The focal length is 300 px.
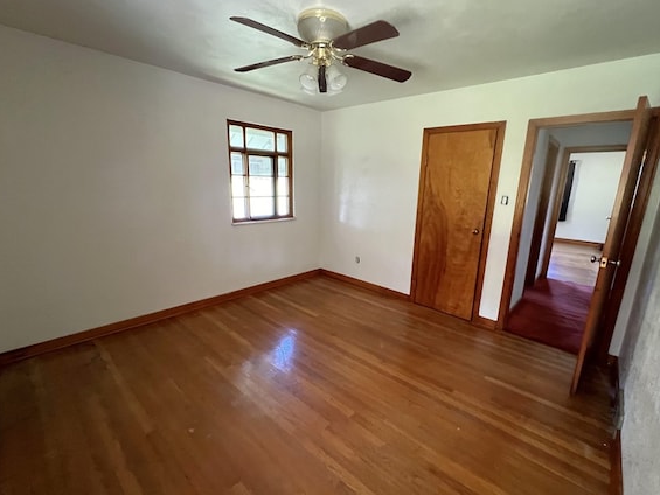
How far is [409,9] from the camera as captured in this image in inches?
65.0

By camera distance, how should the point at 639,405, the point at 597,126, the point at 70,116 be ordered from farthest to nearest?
the point at 597,126 → the point at 70,116 → the point at 639,405

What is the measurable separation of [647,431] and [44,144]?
13.0 feet

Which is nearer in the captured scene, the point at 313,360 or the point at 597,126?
the point at 313,360

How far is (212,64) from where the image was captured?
8.67 ft

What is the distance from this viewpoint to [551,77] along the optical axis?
242 cm

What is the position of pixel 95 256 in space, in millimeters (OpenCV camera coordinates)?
(-2022, 81, 2681)

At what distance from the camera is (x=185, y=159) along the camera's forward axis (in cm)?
307

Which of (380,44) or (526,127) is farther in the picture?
(526,127)

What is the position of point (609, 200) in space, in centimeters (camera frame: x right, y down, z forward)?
(661, -111, 676)

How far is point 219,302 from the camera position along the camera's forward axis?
3.55 metres

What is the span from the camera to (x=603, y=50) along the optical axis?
199cm

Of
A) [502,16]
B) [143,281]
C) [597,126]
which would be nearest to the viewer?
[502,16]

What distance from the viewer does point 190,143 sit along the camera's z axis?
3084mm

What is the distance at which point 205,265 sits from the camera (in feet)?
11.2

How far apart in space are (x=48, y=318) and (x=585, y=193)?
32.6 ft

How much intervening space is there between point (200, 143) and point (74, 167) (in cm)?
106

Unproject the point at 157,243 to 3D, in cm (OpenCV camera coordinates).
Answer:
(-169, -3, 302)

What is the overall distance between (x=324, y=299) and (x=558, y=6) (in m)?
3.19

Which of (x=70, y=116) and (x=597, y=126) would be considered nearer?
(x=70, y=116)

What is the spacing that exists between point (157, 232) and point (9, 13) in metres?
1.69

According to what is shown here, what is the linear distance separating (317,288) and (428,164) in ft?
6.98

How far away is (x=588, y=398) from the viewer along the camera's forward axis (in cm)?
202
